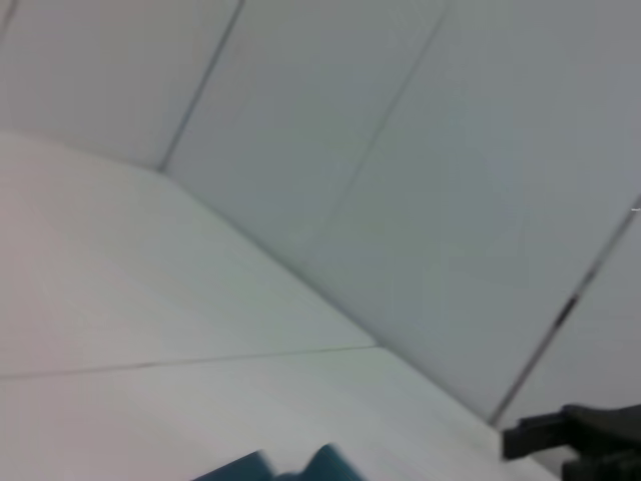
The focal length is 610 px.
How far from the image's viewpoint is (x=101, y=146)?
108.1 cm

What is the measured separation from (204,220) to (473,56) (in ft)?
1.65

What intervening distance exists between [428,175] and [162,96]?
52.2cm

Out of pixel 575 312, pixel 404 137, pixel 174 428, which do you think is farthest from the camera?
pixel 404 137

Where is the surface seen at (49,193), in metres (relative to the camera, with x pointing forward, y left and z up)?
(0.787, 0.338, 0.065)

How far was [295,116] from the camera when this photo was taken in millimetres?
1057

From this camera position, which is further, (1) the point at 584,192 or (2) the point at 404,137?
(2) the point at 404,137

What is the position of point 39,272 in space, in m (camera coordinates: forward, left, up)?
(0.584, 0.260, -0.026)

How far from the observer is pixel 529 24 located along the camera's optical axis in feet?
2.79

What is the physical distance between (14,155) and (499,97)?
2.235 feet

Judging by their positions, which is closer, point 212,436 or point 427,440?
point 212,436

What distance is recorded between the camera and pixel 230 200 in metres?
1.12

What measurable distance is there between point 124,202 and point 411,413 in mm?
512

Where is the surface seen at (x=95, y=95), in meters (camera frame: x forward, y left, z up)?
(1.026, 0.364, 0.249)

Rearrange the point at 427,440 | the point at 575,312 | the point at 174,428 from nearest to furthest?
1. the point at 174,428
2. the point at 427,440
3. the point at 575,312

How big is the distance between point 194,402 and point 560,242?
528mm

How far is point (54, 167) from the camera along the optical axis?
89.8 centimetres

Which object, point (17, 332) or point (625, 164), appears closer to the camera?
point (17, 332)

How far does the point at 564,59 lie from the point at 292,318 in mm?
501

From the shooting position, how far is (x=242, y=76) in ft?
3.69

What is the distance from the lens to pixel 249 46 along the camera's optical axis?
111.9 centimetres

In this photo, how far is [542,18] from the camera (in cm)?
84.3

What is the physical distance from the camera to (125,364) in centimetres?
51.2
